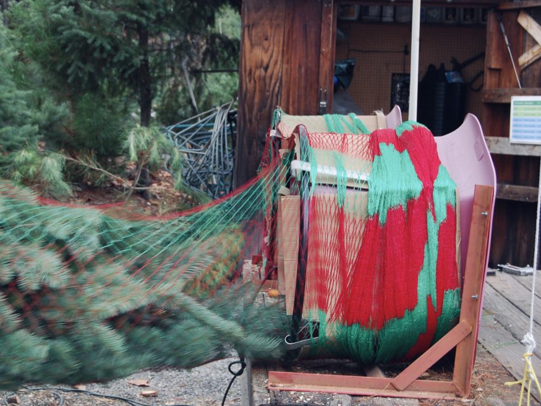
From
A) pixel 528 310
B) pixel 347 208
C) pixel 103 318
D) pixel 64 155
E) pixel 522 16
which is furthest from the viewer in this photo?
pixel 64 155

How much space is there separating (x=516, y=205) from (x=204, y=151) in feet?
11.9

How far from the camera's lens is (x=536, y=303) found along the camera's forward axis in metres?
3.90

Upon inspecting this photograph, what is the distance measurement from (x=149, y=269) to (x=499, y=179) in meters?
4.71

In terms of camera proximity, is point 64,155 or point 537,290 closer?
point 537,290

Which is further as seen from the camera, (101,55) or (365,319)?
(101,55)

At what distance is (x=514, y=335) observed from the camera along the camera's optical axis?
3.40 metres

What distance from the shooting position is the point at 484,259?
8.58ft

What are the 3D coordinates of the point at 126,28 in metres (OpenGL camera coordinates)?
(-1.87, 2.27, -8.17)

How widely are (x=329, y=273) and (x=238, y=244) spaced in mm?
626

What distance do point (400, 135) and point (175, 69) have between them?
6471 millimetres

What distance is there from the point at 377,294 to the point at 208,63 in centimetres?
713

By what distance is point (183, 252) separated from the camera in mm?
2729

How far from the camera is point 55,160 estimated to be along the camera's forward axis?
6.74 m

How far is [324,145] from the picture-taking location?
2926 mm

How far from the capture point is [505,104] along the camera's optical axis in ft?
20.8

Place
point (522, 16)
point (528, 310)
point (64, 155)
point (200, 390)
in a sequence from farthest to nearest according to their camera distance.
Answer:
1. point (64, 155)
2. point (522, 16)
3. point (200, 390)
4. point (528, 310)

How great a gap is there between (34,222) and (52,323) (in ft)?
1.34

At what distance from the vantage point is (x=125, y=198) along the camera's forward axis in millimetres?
7819

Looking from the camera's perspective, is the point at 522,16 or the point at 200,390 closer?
the point at 200,390

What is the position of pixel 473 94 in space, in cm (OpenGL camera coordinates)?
(311, 166, -975)

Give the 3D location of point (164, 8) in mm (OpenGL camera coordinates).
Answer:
(-1339, 2441, -7926)

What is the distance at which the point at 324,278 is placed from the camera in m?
2.69
